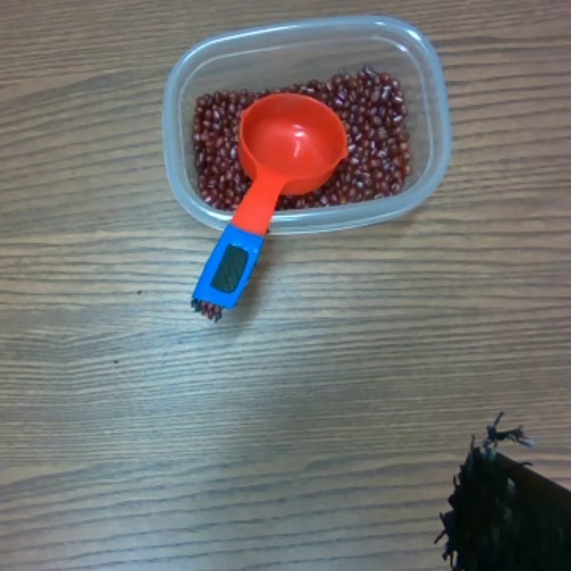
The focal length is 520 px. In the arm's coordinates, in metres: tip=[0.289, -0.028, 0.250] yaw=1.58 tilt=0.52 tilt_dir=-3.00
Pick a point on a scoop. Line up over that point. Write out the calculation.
Scoop: at (294, 143)
Going straight down, the gripper lands at: (241, 365)
Offset right in the image ≈ 0.034 m
Offset up in the image ≈ 0.145 m
Image right, in the arm's axes = (cos(yaw), sin(yaw)) = (cos(1.58), sin(1.58)) = (-0.009, 1.000)
Image up, in the arm's axes = (-sin(yaw), cos(yaw)) = (-1.000, -0.009)
Move = offset right × image right + offset up × image up = 0.034 × (-0.009, 1.000) + 0.145 × (-1.000, -0.009) = (-0.145, 0.033) m
New position = tip + move = (0.289, -0.028) + (-0.145, 0.033) = (0.144, 0.005) m
Length of the move = √((-0.145)² + 0.033²) = 0.149 m
Lined up before moving (within 0.02 m)? 0.149 ≥ 0.02, so no
